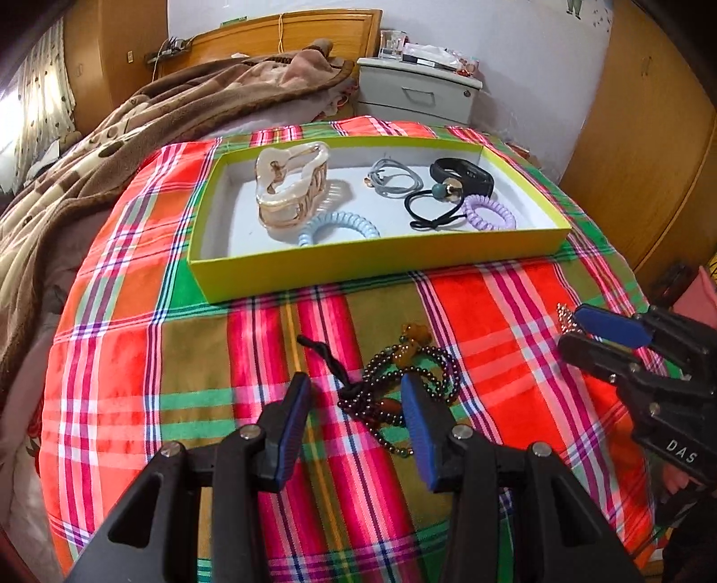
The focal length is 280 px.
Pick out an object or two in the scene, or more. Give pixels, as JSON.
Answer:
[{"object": "beaded bracelet", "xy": [369, 393]}]

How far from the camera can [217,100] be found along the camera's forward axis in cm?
40.7

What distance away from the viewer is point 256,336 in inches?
5.41

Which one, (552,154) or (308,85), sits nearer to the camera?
(308,85)

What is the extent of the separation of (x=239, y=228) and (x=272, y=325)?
91 mm

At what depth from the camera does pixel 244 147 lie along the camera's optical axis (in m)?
0.269

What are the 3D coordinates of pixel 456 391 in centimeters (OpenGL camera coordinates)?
(5.1, -4.2, -12.7)

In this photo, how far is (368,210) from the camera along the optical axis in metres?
0.203

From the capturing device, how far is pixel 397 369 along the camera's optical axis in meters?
0.133

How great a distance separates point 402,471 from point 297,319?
9.3 cm

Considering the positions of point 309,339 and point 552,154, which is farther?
point 552,154

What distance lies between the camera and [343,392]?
12.1 centimetres

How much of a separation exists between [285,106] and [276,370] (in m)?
0.618

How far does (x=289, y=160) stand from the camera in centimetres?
18.8

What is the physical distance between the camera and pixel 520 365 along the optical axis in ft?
0.452

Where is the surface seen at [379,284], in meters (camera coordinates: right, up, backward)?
(0.014, 0.014, -0.160)

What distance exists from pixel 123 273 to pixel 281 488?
0.650ft

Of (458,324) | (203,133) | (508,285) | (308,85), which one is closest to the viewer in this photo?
(458,324)
